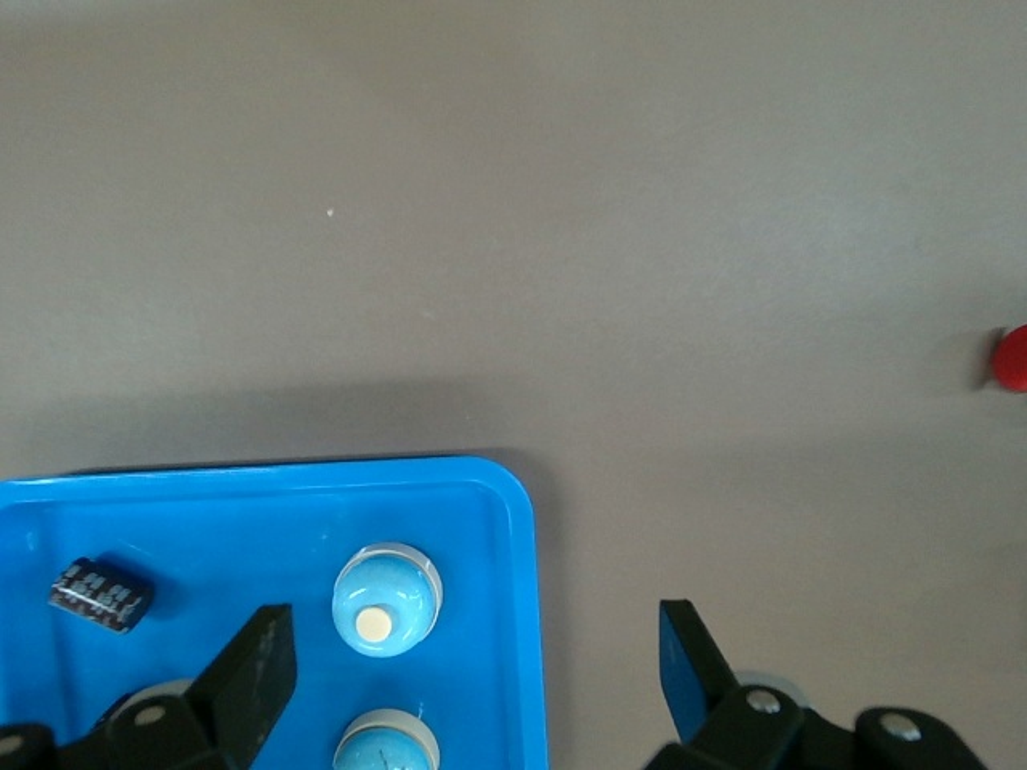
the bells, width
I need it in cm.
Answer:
Approx. 6.2 cm
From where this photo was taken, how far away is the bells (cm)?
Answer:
Approx. 34.5 cm
